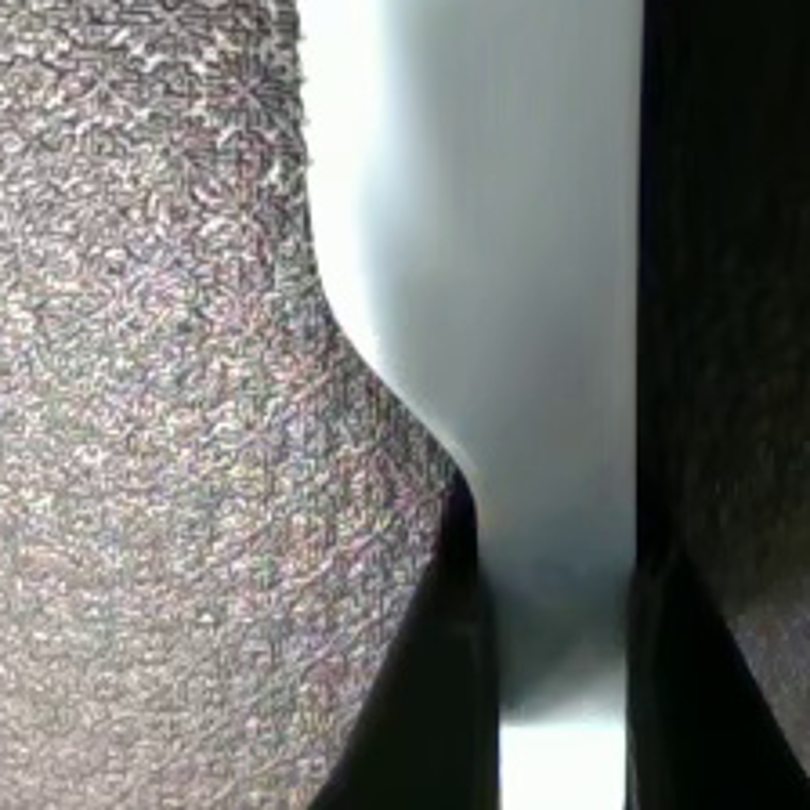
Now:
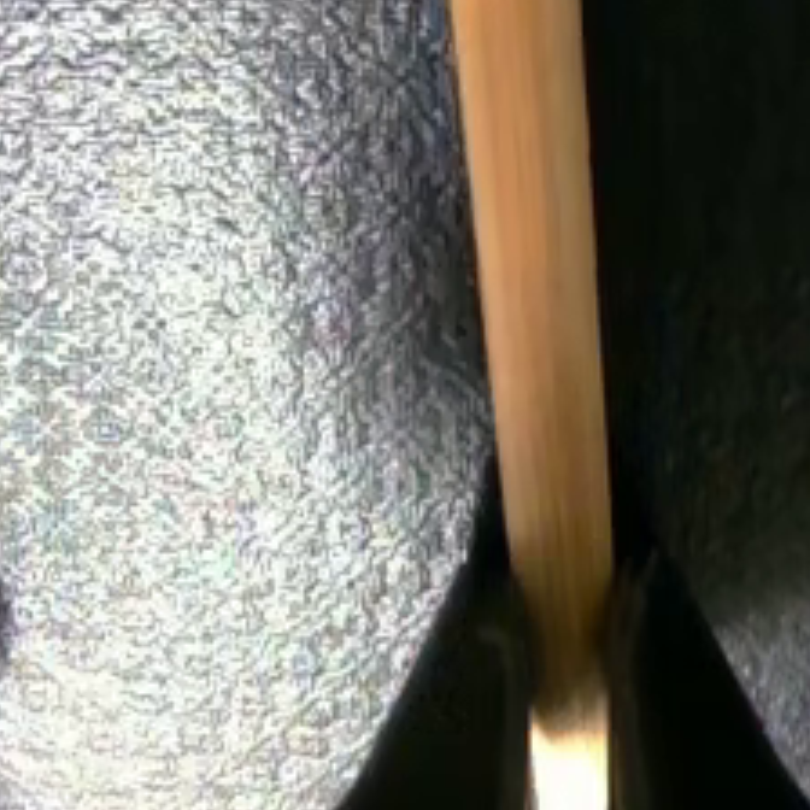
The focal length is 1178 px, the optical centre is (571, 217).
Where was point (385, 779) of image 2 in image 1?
on the gripper
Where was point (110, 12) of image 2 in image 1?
moved
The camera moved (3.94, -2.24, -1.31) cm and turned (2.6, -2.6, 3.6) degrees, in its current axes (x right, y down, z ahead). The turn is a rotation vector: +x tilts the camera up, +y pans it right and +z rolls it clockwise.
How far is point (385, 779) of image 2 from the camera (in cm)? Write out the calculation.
Match in image 1: it moves with the camera, so can't triangulate
Depth: about 6.1 cm
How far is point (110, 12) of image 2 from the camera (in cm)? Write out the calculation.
Match in image 1: it moved, so can't triangulate
Depth: about 8.0 cm
